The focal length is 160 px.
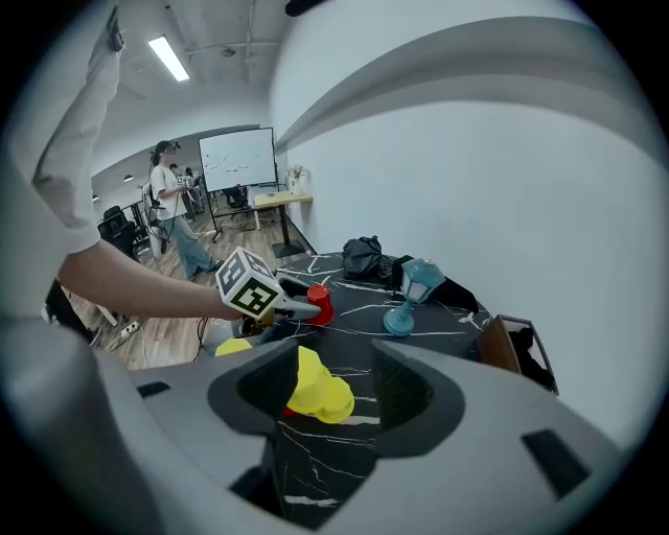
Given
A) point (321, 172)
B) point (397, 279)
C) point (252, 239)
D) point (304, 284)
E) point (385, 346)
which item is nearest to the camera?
point (385, 346)

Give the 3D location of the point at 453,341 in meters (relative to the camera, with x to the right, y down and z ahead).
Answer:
(0.290, 0.184, 0.308)

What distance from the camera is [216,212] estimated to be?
2.79 metres

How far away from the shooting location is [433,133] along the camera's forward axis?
15.87 inches

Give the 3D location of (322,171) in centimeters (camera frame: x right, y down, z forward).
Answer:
(-9.9, -81.2, 124.8)

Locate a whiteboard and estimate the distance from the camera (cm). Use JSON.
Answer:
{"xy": [237, 159], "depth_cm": 191.5}

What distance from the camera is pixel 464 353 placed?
0.28 meters

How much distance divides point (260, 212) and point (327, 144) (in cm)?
291.8

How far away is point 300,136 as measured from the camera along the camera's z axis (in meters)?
1.48

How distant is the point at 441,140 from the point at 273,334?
2.547 feet

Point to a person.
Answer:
(168, 194)

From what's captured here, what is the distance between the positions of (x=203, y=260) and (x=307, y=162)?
1.67m

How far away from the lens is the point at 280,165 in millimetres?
2639

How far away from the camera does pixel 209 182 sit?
192.4cm

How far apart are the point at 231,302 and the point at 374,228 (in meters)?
0.81

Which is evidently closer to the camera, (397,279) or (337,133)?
(397,279)

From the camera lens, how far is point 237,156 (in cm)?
189.0

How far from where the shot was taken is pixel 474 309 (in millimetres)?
378
